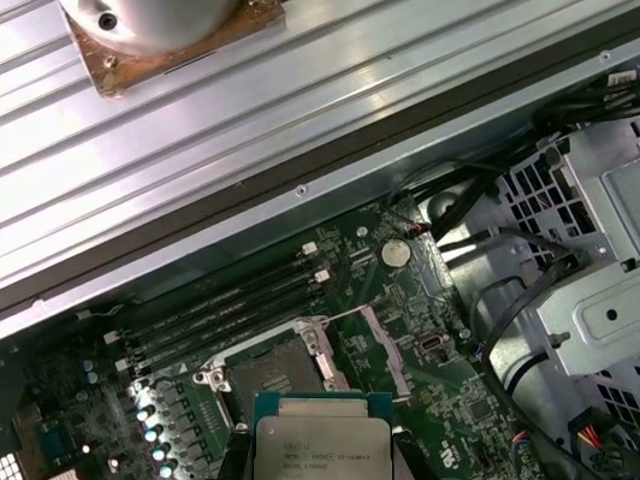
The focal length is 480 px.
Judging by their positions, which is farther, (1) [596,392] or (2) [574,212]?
(1) [596,392]

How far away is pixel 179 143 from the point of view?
36.5cm

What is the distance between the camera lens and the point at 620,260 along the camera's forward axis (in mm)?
264

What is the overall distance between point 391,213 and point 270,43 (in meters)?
0.166

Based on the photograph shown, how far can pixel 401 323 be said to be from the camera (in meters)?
0.335

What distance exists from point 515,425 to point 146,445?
10.11 inches

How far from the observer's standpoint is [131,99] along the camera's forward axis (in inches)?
14.46

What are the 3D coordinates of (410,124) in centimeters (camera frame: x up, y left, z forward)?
(4.7, -3.7, 19.7)

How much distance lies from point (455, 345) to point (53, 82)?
363 millimetres

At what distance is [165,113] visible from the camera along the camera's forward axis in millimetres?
368

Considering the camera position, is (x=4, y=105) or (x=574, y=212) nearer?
(x=574, y=212)

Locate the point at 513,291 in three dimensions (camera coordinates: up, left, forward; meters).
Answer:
(-0.038, -0.141, 0.353)

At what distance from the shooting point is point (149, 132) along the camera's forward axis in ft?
1.199

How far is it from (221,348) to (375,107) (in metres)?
0.212

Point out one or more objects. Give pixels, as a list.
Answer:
- cpu cover [374, 345]

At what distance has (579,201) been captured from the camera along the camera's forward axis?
276 mm

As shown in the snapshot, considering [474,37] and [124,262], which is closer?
[124,262]

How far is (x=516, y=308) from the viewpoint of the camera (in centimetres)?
27.3
